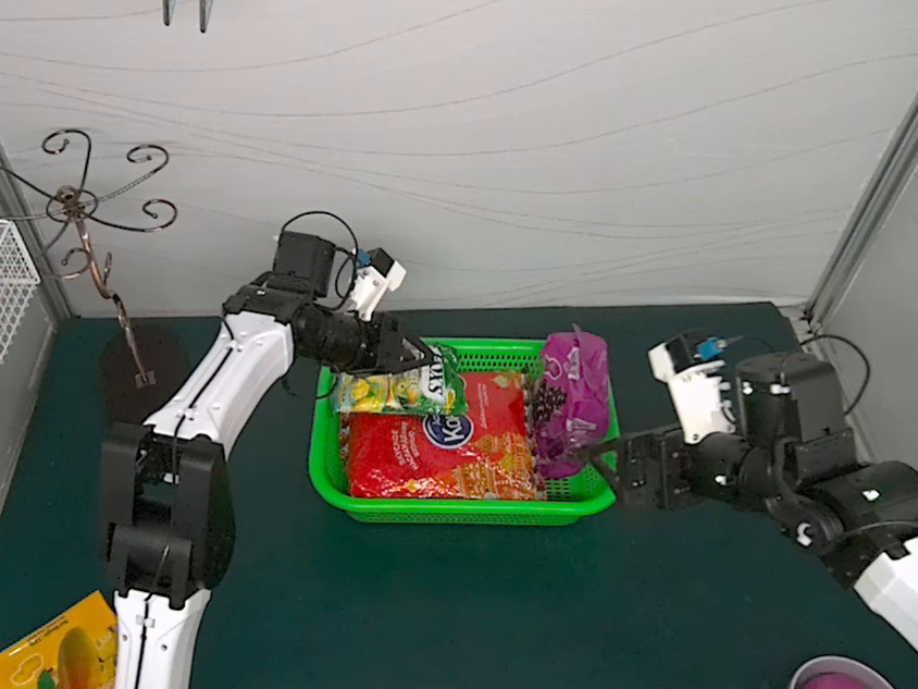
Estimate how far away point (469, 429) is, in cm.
97.9
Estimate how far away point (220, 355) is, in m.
0.697
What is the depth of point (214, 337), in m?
0.726
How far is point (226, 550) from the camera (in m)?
0.656
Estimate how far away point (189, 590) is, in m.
0.617
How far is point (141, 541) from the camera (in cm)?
61.9
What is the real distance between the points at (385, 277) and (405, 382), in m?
0.142
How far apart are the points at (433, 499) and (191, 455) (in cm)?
39.2
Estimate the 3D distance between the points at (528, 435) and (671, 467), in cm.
33.9
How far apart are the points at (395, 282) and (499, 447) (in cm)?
23.7
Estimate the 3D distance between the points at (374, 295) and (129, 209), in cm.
29.5
